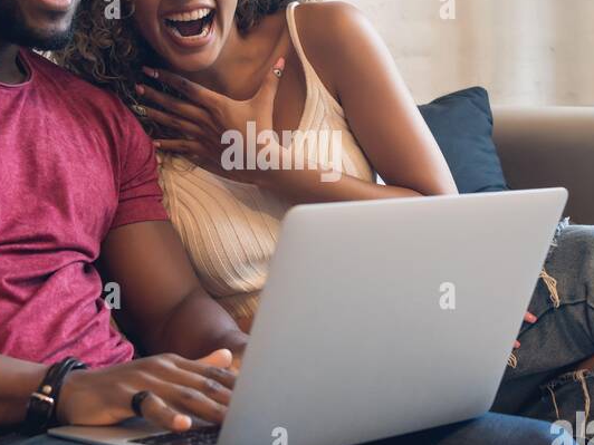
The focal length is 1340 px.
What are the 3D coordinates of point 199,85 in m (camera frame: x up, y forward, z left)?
(0.18, 1.78, 0.13)

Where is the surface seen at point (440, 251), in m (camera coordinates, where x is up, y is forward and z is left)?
(-0.02, 1.07, -0.11)

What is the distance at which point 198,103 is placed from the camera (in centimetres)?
173

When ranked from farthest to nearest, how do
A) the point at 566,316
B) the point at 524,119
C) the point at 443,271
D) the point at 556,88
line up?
the point at 556,88 > the point at 524,119 > the point at 566,316 > the point at 443,271

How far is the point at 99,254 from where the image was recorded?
5.06ft

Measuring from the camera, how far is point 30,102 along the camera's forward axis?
1.47 meters

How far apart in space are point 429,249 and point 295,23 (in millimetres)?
877

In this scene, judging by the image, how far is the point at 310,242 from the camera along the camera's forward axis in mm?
966

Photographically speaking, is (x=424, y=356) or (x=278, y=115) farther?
(x=278, y=115)

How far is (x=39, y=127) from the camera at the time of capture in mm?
1452

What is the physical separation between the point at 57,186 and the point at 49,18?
19cm

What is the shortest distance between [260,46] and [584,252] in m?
0.55

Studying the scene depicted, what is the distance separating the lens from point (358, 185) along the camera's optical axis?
1699 millimetres

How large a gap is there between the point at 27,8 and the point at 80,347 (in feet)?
1.22

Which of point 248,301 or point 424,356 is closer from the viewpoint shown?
point 424,356

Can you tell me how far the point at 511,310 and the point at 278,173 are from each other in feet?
1.85

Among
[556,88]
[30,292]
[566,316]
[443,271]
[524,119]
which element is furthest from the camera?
[556,88]

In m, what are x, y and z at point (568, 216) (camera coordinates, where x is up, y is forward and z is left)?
(0.01, 2.30, -0.47)

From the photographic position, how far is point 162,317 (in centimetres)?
151

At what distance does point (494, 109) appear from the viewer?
246 centimetres

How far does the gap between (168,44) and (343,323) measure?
803 mm

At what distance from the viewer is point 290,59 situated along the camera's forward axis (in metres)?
1.87

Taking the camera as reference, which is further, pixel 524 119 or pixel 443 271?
pixel 524 119
